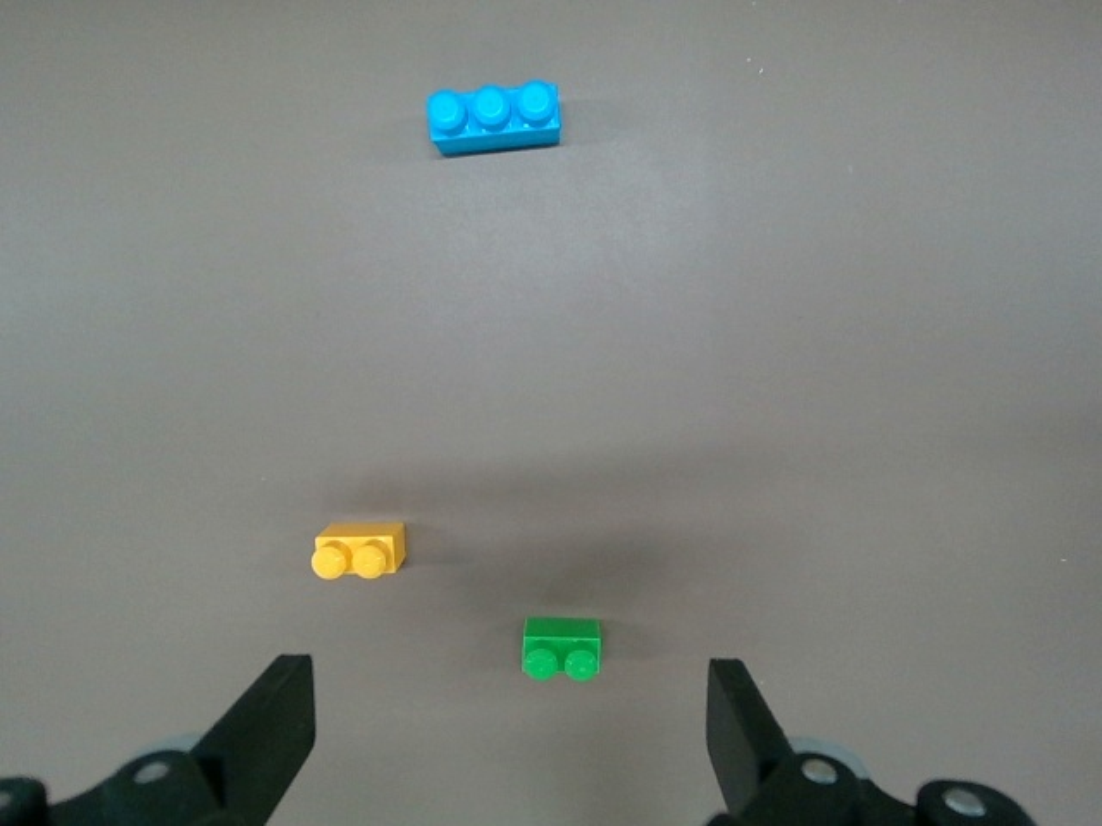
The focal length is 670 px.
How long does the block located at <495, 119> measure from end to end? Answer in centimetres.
9.1 centimetres
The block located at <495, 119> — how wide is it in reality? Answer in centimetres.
5.0 centimetres
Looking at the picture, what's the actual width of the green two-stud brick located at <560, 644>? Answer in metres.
0.062 metres
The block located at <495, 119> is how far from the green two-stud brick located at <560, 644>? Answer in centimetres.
40.0 centimetres
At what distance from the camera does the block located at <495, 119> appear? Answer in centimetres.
46.9 centimetres
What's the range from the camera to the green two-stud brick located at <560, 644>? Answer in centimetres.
53.3 centimetres
